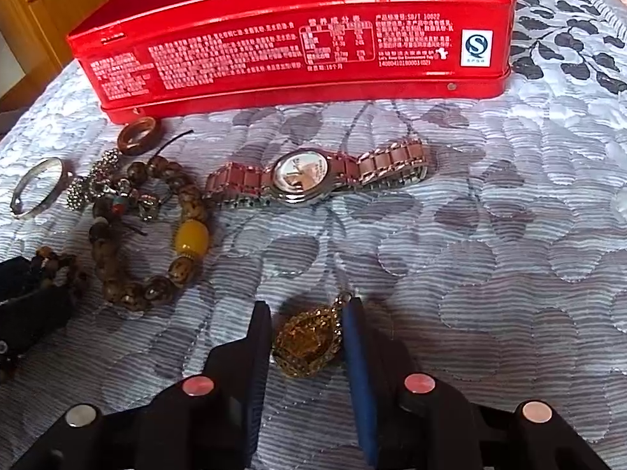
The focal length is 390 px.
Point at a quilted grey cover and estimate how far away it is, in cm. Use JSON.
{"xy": [587, 255], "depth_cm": 12.1}
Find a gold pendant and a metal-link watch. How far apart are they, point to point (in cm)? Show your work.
Gold pendant: at (308, 341), depth: about 11.9 cm
Metal-link watch: at (308, 175), depth: about 16.3 cm
Offset across the image: about 5.6 cm
Depth offset = 16.3 - 11.9 = 4.4 cm
Straight-line distance = sqrt(offset across the image^2 + depth offset^2) = sqrt(5.6^2 + 4.4^2) = 7.1 cm
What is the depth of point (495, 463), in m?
0.06
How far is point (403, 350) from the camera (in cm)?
9.1
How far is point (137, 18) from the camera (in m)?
0.17
